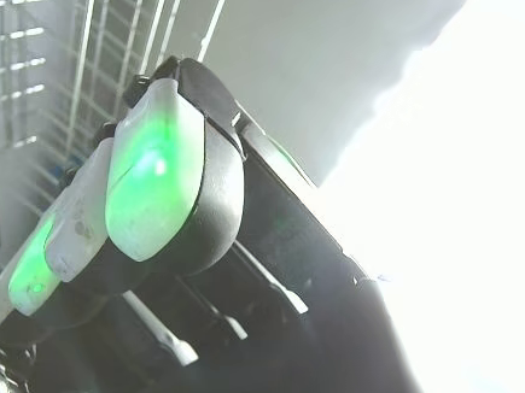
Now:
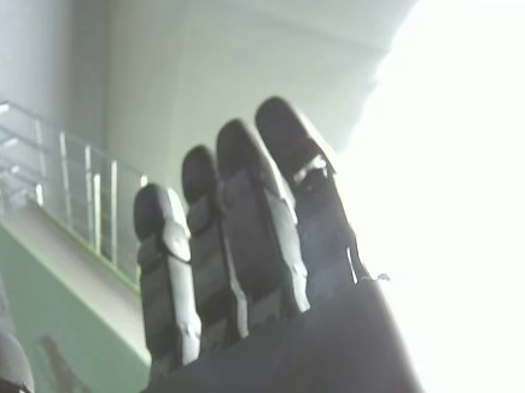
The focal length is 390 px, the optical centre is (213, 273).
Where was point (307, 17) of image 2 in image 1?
out of view
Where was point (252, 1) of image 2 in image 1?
out of view
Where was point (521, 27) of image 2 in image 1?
out of view
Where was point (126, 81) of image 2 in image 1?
out of view
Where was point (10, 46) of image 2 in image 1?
out of view
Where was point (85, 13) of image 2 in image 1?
out of view
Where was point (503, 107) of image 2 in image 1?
out of view
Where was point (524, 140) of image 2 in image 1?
out of view
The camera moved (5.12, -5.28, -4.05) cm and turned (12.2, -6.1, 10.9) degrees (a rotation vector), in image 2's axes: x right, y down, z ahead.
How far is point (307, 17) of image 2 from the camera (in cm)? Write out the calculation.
Same point in image 1: out of view, so can't triangulate
Depth by eye ≈ 32.9 cm
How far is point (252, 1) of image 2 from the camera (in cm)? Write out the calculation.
Same point in image 1: out of view, so can't triangulate
Depth by eye ≈ 33.3 cm
